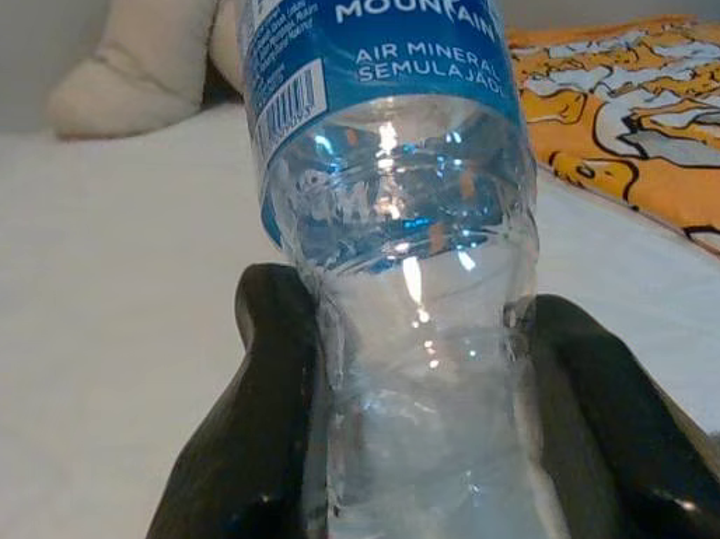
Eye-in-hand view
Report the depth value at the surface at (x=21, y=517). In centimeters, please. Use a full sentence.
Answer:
The estimated depth of the surface at (x=21, y=517) from the camera is 26.9 centimeters.
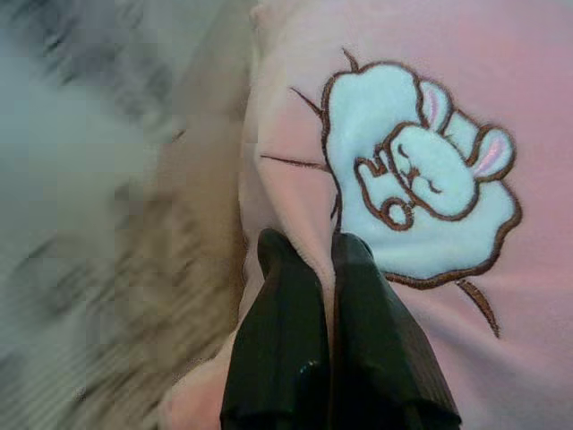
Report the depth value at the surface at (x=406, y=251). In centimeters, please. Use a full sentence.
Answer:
The estimated depth of the surface at (x=406, y=251) from the camera is 10.4 centimeters.
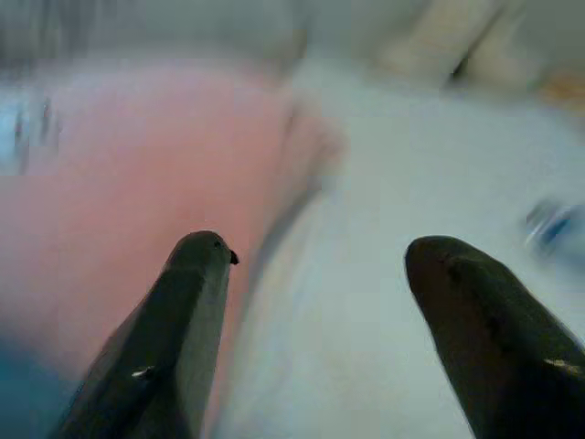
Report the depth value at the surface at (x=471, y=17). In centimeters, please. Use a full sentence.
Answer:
The estimated depth of the surface at (x=471, y=17) from the camera is 99.6 centimeters.
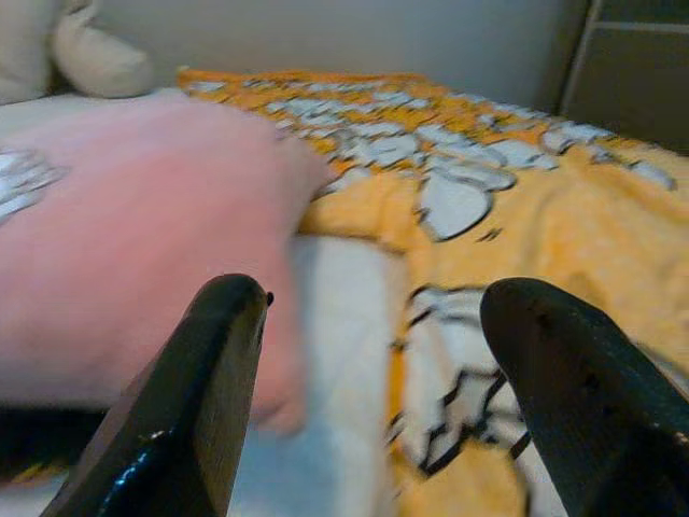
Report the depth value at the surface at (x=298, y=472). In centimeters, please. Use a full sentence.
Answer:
The estimated depth of the surface at (x=298, y=472) from the camera is 26.9 centimeters.
